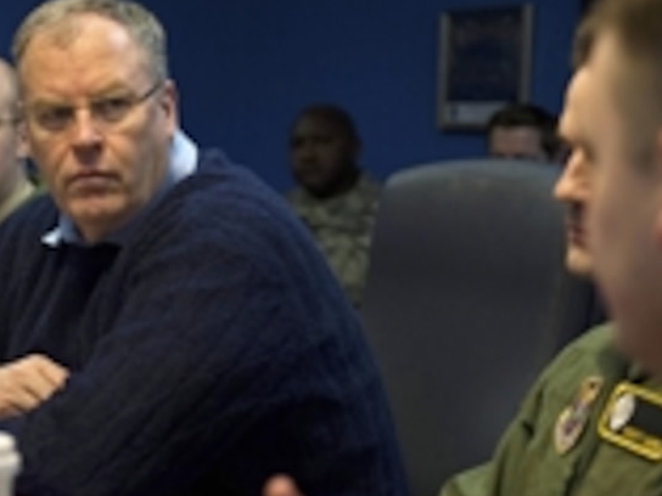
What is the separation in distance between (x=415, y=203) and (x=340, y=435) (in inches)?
24.6

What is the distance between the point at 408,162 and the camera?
6.18m

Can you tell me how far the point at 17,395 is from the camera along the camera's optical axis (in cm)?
213

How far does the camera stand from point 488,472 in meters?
1.66

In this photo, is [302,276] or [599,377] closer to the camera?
[599,377]

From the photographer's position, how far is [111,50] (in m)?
2.32

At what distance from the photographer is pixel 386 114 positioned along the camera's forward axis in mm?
6289

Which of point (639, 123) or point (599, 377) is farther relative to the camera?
point (599, 377)

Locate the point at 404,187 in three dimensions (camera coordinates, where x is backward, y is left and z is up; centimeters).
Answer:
(-271, -11, 9)

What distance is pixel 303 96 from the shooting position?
6.74m

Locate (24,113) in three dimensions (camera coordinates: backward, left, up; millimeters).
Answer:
(-2405, 425, 187)

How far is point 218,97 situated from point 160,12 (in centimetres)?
42

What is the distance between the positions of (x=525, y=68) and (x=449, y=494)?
13.2 feet

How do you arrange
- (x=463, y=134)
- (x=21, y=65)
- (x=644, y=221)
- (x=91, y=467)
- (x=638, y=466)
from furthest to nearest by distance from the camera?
(x=463, y=134) > (x=21, y=65) > (x=91, y=467) > (x=638, y=466) > (x=644, y=221)

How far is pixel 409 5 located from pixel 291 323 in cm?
421

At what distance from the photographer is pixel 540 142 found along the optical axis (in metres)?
5.16

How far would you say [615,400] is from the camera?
59.9 inches

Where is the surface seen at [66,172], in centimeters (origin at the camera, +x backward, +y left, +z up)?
(-233, 36, 10)

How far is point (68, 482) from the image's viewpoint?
75.4 inches

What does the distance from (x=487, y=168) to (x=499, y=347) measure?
27 centimetres

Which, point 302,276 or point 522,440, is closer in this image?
point 522,440

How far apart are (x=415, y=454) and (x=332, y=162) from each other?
3.56 metres

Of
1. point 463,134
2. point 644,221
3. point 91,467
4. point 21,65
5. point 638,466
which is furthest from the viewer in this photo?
point 463,134
